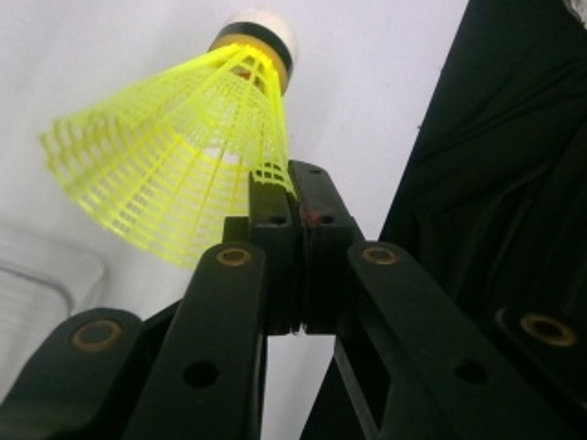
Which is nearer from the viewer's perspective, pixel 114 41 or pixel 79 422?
pixel 79 422

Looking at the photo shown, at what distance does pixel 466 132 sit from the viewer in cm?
36.4

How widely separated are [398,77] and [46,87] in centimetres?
23.5

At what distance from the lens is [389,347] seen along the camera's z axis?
6.2cm

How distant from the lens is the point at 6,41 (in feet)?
0.589

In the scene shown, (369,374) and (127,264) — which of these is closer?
(369,374)

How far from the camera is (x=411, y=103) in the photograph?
30.6cm

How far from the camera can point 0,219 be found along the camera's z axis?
168mm

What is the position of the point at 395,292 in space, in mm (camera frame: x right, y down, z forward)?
(17, 13, 70)

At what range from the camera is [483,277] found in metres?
0.348

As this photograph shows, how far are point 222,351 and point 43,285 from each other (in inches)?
6.16

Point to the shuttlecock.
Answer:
[169, 173]

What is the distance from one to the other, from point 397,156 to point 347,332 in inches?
8.85

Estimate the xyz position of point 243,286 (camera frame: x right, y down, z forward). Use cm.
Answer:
(-0.9, 1.2, 7.1)

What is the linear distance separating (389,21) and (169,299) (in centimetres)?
26.1

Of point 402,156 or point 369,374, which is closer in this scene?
point 369,374

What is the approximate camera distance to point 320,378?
0.799 ft

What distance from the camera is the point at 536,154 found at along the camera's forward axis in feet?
1.183
